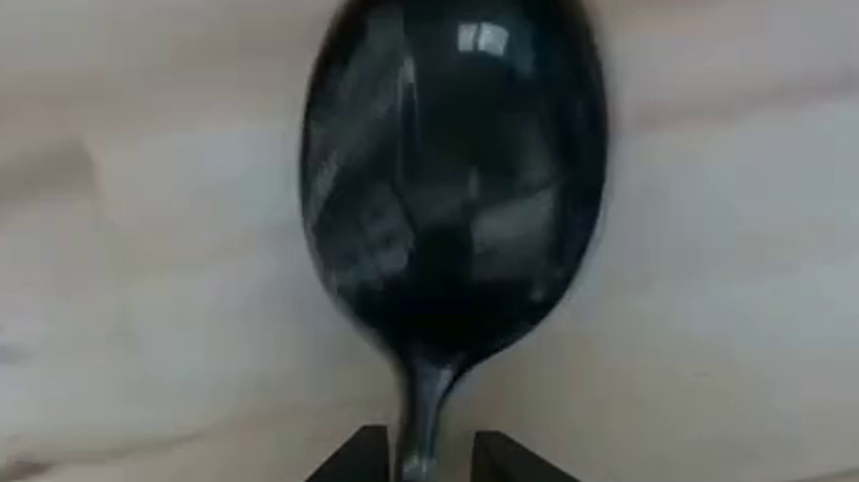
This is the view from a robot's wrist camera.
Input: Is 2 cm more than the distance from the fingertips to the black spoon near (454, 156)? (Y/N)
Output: N
